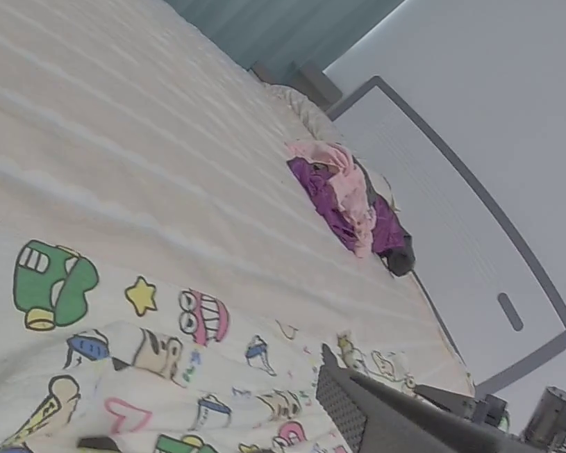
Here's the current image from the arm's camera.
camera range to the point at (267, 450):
21.0 cm.
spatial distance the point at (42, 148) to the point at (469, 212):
161.0 cm.
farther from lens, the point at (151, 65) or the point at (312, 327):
The point at (151, 65).
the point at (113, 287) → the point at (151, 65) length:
43.2 cm.
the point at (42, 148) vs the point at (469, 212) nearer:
The point at (42, 148).
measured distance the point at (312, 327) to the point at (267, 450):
20.2 cm.
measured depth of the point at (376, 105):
183.9 cm.
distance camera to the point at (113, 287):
18.0 cm.
